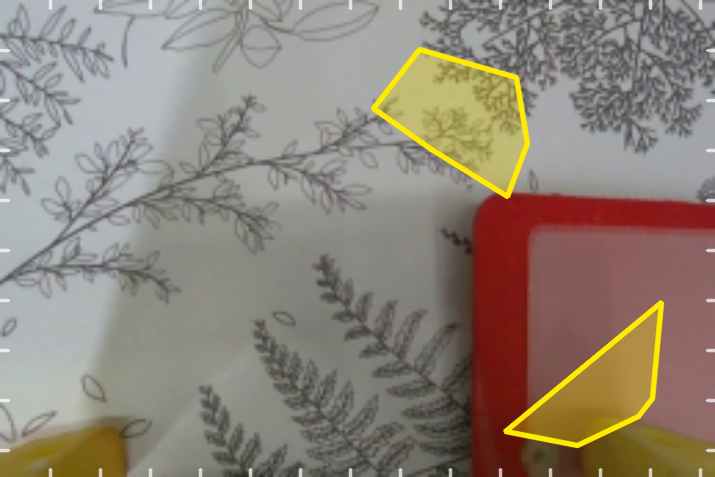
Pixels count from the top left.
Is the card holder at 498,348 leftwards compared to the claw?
no
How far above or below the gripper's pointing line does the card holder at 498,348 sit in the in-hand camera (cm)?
1.5cm up
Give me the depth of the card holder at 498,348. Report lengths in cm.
9.9cm
